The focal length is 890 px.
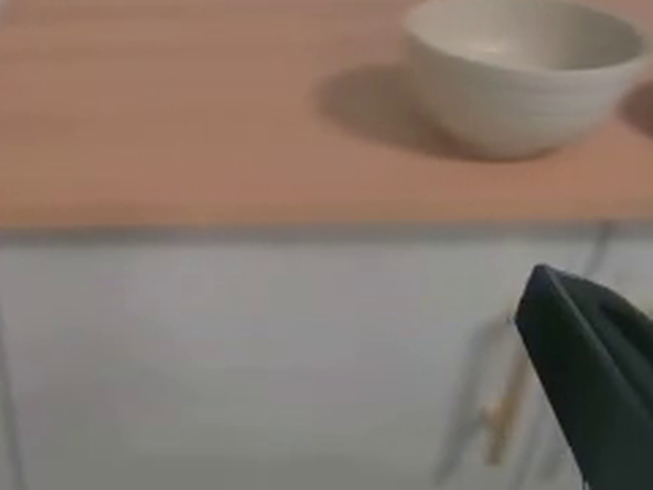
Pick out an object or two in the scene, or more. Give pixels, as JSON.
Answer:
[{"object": "cream bowl", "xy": [524, 71]}]

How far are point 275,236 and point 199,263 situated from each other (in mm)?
48

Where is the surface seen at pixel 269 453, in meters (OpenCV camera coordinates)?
(-0.044, 0.156, 0.658)

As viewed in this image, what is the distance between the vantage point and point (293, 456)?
0.665 m

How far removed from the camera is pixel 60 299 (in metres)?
0.526

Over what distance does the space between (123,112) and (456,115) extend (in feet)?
0.712

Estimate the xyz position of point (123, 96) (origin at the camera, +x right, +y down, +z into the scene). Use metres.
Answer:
(-0.147, -0.107, 0.629)

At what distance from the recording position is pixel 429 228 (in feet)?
1.804

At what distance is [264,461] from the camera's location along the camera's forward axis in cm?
66.4

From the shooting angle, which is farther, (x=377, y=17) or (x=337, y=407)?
(x=377, y=17)

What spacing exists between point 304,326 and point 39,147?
0.669 feet

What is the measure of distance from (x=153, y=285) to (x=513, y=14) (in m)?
0.313

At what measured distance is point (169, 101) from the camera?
24.67 inches

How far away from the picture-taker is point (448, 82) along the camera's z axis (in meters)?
0.574

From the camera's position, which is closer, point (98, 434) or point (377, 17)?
point (98, 434)

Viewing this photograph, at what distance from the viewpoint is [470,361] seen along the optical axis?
0.624 m

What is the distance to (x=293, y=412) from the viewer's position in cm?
63.1
